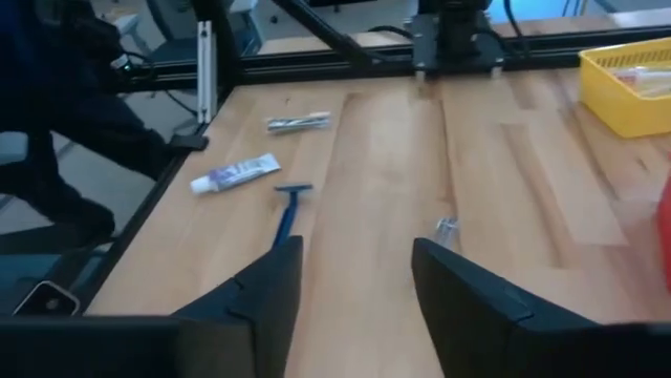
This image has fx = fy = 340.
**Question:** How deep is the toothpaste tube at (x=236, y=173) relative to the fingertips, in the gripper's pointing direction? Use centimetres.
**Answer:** 27.7 cm

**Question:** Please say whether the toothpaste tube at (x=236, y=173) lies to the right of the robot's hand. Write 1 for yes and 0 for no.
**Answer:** 0

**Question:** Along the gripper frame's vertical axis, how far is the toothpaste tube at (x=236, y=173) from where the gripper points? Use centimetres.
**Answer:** down by 6.4 cm

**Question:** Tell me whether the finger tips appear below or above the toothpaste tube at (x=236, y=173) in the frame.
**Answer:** below

